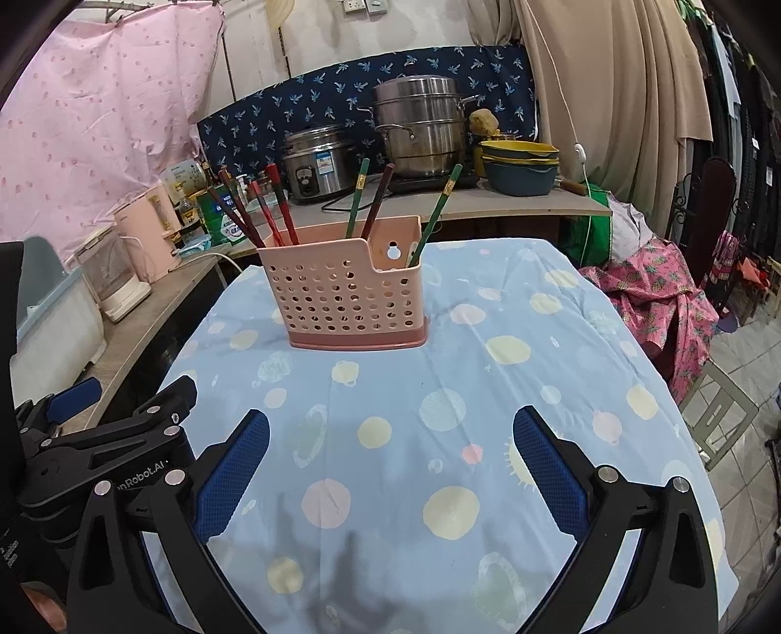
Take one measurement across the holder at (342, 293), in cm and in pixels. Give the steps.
Real size ~ 15.8 cm
Opposite edges: (338, 223), (348, 350)
Size in the image = sqrt((348 - 338)**2 + (350 - 223)**2) = 127 px
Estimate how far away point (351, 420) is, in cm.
29.7
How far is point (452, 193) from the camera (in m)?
0.808
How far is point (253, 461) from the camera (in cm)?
9.4
